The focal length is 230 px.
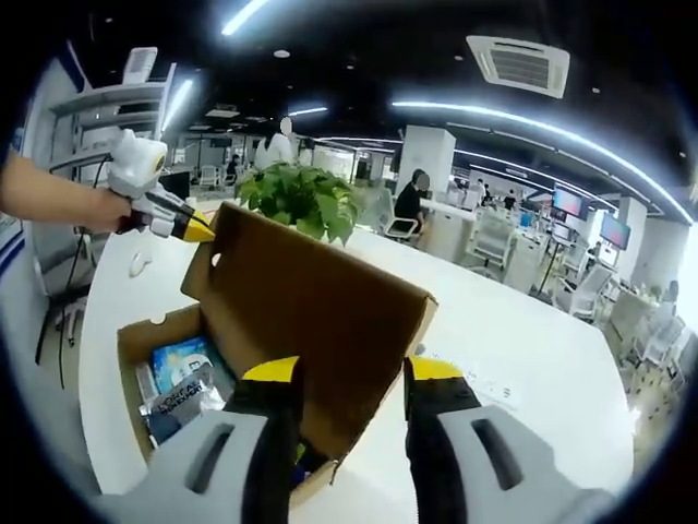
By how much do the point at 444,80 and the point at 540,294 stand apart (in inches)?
126.89

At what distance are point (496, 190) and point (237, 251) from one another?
6.632 meters

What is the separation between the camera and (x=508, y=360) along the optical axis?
37.8 cm

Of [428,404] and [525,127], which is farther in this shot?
[525,127]

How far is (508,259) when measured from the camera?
2.371 meters

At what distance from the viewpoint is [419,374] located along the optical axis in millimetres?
87

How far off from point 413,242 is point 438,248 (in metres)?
0.447

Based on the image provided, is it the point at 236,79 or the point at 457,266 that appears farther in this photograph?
the point at 236,79

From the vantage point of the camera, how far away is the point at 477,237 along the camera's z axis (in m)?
2.651

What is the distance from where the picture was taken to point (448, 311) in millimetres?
553

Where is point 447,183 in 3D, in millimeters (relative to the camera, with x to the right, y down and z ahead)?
(2471, -1877, 5222)

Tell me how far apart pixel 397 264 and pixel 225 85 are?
484.6 centimetres

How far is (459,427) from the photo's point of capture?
1.89 inches

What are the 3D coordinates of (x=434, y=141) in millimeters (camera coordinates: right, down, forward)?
(2009, -2769, 4682)

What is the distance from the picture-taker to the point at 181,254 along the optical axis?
615 millimetres

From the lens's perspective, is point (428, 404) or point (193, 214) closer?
point (428, 404)

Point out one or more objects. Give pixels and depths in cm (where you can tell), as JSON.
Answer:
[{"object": "leafy potted plant", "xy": [301, 198], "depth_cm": 57.1}, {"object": "table", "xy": [524, 349], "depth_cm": 40.9}, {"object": "brown cardboard shoe box", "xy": [136, 334]}]

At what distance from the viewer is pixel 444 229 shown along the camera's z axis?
2893mm
